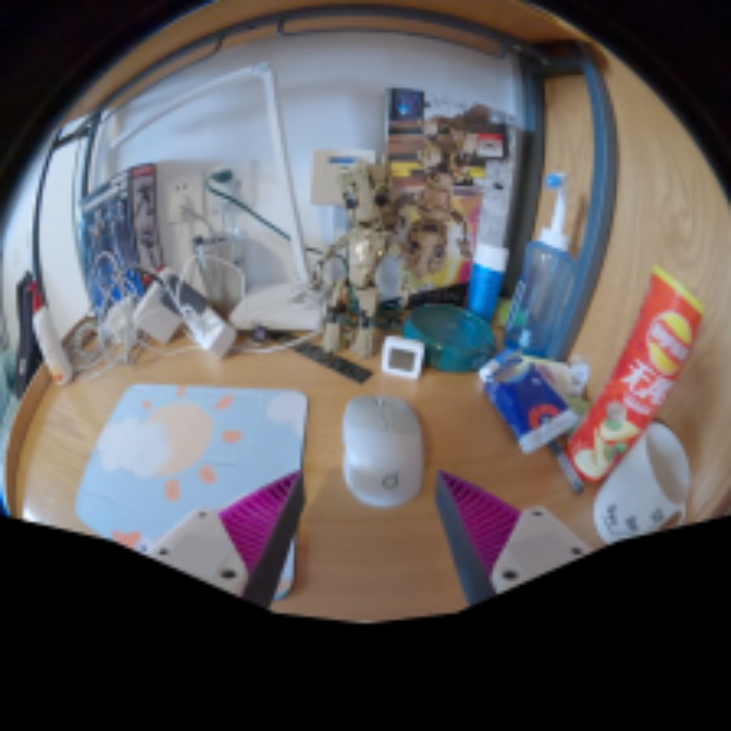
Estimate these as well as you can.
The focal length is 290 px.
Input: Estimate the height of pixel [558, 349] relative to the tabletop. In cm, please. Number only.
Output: 3.9
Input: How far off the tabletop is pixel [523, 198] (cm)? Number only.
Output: 21.8
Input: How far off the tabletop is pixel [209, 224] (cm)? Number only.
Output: 14.8
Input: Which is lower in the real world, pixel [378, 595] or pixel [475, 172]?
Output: pixel [378, 595]
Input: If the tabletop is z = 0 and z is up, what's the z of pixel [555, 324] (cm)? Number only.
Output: 6.9
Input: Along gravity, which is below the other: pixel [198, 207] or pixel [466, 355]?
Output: pixel [466, 355]
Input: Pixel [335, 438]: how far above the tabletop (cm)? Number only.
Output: 0.0
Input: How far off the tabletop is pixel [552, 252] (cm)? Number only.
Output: 16.2
